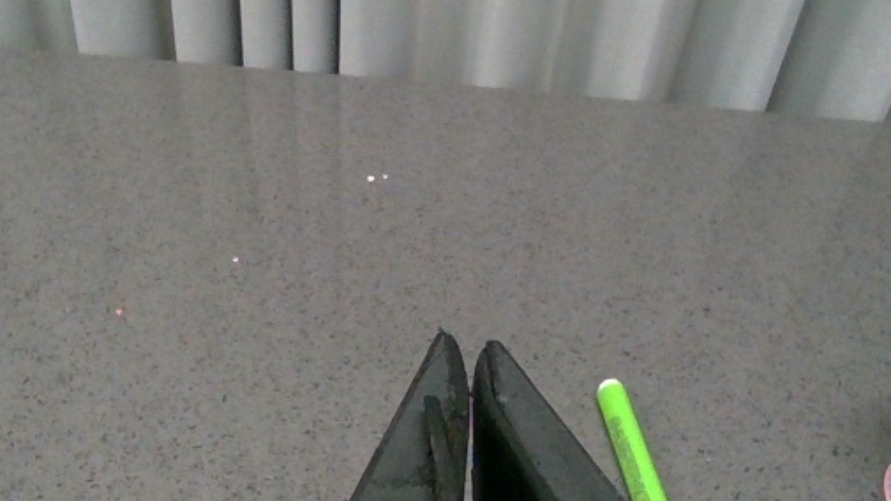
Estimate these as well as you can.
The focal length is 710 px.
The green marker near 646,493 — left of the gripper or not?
Nope
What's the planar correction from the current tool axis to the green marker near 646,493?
0.10 m right; 0.20 m down
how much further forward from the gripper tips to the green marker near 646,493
0.13 m
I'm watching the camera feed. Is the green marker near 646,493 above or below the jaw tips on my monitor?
Below
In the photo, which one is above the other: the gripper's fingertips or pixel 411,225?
Pixel 411,225
